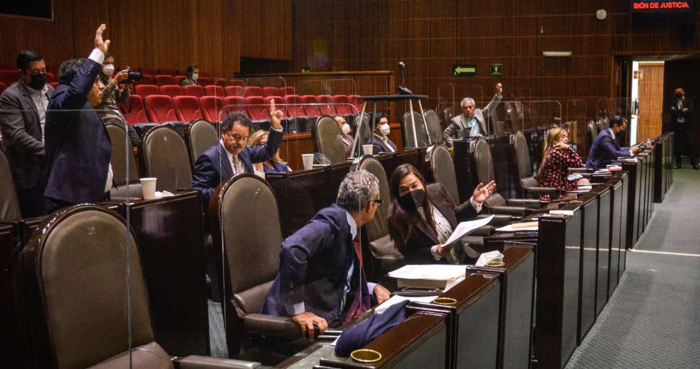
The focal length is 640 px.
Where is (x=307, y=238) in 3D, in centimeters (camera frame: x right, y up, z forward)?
(-13, -16, 194)

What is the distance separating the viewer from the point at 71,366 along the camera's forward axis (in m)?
1.33

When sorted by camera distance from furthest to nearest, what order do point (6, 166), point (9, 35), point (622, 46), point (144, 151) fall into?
point (622, 46) → point (9, 35) → point (144, 151) → point (6, 166)

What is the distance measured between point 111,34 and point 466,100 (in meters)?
5.00

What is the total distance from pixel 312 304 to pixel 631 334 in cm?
203

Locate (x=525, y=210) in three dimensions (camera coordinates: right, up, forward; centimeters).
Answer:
(102, -15, 373)

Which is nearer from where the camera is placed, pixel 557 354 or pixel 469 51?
pixel 557 354

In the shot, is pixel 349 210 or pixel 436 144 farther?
pixel 436 144

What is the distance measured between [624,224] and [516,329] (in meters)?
2.70

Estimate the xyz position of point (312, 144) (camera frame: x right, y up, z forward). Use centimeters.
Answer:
(-16, 17, 273)

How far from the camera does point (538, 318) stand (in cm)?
252

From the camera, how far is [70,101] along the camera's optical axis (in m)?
2.31

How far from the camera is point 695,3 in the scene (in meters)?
10.6

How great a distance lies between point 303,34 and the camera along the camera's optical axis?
12.7 m

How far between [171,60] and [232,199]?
8.17 meters

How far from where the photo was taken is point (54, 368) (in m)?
1.30

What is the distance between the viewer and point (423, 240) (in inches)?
112

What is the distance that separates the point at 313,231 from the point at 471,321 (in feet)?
2.15

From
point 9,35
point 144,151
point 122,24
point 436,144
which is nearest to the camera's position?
point 144,151

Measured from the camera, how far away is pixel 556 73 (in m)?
11.4

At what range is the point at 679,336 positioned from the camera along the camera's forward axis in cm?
320

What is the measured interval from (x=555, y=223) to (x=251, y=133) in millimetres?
1218

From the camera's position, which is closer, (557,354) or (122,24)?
(557,354)
